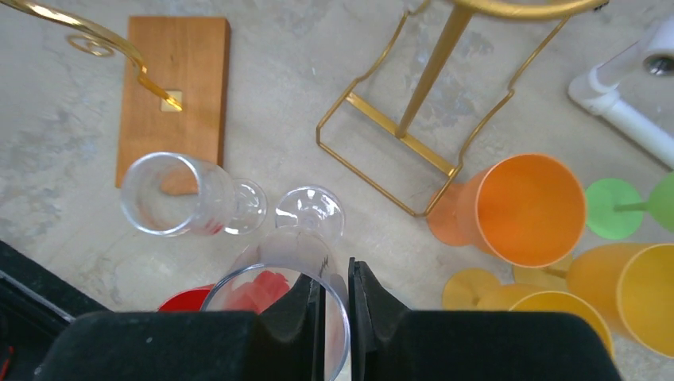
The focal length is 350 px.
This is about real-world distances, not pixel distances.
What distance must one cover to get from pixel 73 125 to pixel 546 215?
1.752ft

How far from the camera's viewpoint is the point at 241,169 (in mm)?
419

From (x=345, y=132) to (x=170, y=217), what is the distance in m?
0.231

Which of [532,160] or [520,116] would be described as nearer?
[532,160]

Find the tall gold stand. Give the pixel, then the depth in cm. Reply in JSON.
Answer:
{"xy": [434, 76], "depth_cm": 22.6}

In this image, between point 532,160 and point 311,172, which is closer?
point 532,160

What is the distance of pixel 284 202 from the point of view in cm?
41.2

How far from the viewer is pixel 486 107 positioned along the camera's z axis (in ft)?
1.390

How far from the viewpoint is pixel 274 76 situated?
428 millimetres

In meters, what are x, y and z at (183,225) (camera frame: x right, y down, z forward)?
(-0.109, 0.021, 0.235)

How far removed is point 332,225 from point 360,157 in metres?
0.088

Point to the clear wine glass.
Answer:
(296, 250)

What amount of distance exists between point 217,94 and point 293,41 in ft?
0.381

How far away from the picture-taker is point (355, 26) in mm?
433

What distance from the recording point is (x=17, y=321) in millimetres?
397

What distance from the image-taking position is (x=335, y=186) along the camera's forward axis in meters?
0.417

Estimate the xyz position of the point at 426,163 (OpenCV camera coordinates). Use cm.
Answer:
(10.1, -3.8, 41.9)

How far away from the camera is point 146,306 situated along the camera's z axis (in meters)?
0.406

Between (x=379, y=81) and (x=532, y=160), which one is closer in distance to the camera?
(x=532, y=160)
